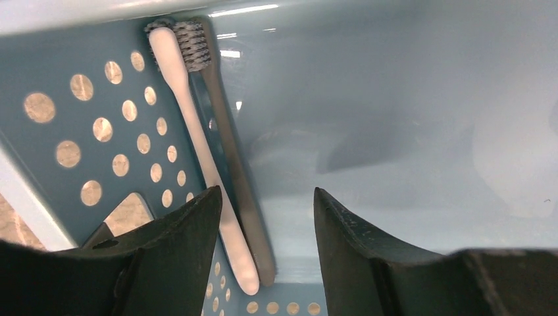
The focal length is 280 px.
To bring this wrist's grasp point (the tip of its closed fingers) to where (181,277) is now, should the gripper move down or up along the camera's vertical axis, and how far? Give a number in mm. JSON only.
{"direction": "down", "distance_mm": 20}

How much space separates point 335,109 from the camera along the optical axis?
0.450 ft

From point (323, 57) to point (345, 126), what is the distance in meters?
0.04

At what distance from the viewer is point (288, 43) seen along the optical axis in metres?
0.12

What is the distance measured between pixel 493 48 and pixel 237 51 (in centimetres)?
10.8

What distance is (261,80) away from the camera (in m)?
0.13

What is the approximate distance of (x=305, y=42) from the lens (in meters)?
0.12

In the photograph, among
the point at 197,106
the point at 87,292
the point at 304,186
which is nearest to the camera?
the point at 87,292

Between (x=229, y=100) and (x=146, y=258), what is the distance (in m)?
0.09

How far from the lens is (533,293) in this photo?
3.1 centimetres

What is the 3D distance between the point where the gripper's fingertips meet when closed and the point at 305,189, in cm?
2.7

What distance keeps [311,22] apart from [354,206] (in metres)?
0.10

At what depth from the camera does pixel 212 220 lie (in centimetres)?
12.8

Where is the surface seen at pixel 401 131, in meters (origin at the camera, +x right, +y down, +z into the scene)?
(0.061, -0.014, 0.140)

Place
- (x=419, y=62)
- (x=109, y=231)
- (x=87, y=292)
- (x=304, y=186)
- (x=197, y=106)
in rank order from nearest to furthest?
(x=87, y=292)
(x=109, y=231)
(x=419, y=62)
(x=197, y=106)
(x=304, y=186)

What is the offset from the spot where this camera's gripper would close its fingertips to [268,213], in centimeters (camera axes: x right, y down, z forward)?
(0.0, 1.6, 2.8)

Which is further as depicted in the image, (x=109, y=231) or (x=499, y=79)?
(x=499, y=79)

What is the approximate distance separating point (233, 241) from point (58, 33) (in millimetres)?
129

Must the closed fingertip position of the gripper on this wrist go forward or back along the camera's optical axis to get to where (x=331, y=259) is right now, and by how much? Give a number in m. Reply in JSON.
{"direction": "back", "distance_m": 0.052}

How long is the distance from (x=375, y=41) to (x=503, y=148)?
3.45 inches

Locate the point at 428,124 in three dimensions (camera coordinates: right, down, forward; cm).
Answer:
(7.3, -1.7, 13.7)

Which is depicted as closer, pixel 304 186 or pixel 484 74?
pixel 484 74

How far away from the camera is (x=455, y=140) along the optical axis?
141mm

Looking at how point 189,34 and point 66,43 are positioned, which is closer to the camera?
point 66,43

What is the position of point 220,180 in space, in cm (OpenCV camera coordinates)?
(-3.2, 1.1, 15.6)

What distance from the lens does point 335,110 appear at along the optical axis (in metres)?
0.14

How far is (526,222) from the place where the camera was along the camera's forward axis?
0.17 metres
